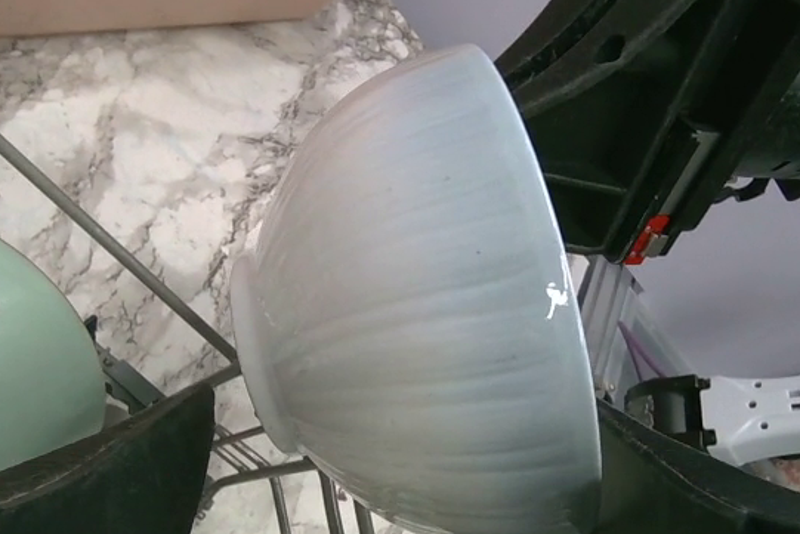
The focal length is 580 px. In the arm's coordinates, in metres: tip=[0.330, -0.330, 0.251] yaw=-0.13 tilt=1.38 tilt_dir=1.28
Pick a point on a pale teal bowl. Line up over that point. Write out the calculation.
Pale teal bowl: pixel (17, 370)
Where the gripper would land: (126, 505)
Gap right in the image ≈ -0.073 m
Gap up in the image ≈ 0.021 m
Image right, in the arm's axes = (cos(yaw), sin(yaw)) = (cos(-0.13), sin(-0.13)) = (0.992, -0.130)
Image up, in the arm's axes = (-sin(yaw), cos(yaw)) = (0.130, 0.992)
Move = gap right × image right + gap up × image up = -0.073 × (0.992, -0.130) + 0.021 × (0.130, 0.992) = (-0.070, 0.030) m
Target = tip + move = (0.330, -0.330) + (-0.070, 0.030) = (0.260, -0.300) m
Distance to move = √((-0.070)² + 0.030²) = 0.076 m
Lined up to begin with (within 0.02 m)? 0.076 ≥ 0.02, so no
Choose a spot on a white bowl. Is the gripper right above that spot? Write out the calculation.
White bowl: pixel (408, 320)
Where the gripper would land: (126, 505)
Gap right in the image ≈ -0.027 m, after correcting for the viewing angle (in raw pixels, the point is right of the landing spot)
Gap up in the image ≈ -0.002 m
Image right, in the arm's axes = (cos(yaw), sin(yaw)) = (cos(-0.13), sin(-0.13)) = (0.992, -0.130)
Image up, in the arm's axes = (-sin(yaw), cos(yaw)) = (0.130, 0.992)
Move = gap right × image right + gap up × image up = -0.027 × (0.992, -0.130) + (-0.002) × (0.130, 0.992) = (-0.027, 0.002) m
Target = tip + move = (0.330, -0.330) + (-0.027, 0.002) = (0.303, -0.328) m
Distance to move = √((-0.027)² + 0.002²) = 0.027 m
Lined up (within 0.02 m)? 0.027 ≥ 0.02, so no
